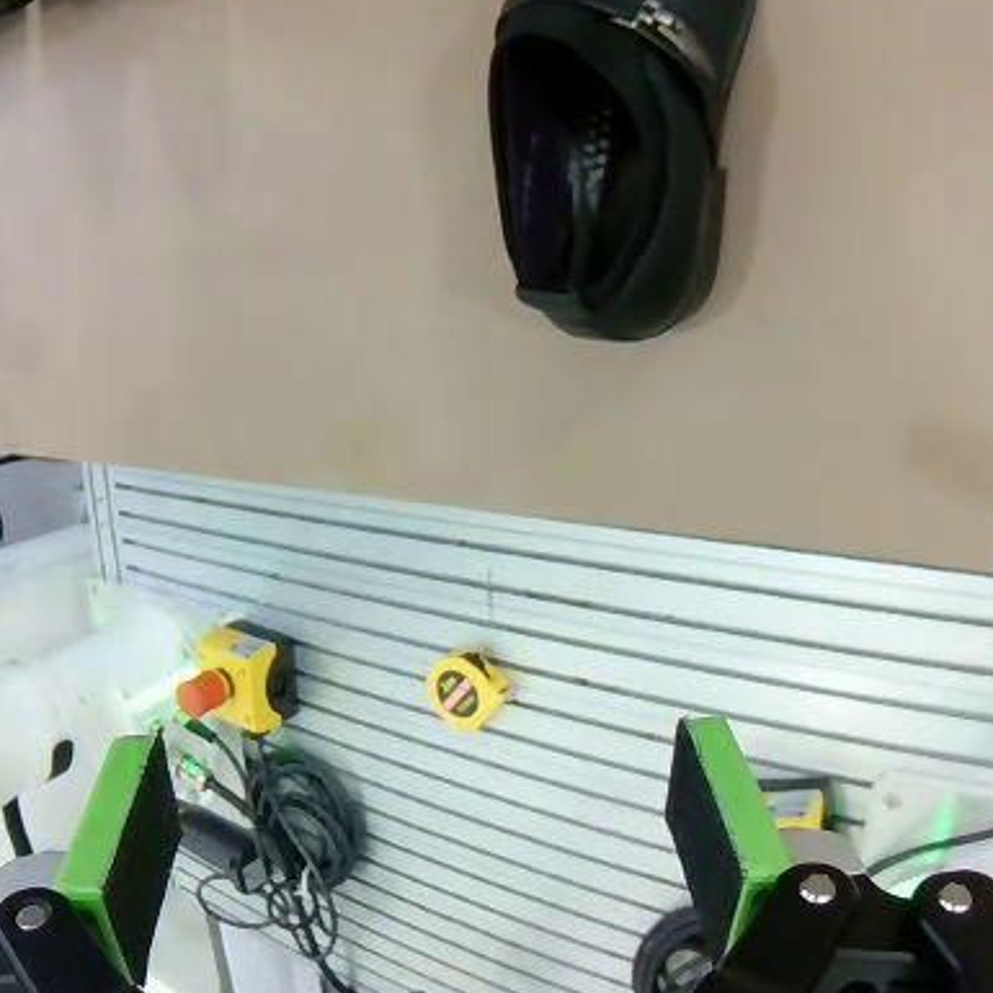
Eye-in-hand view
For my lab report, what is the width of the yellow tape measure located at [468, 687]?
Best guess: 5.5 cm.
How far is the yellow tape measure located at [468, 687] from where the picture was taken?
Around 69.9 cm.
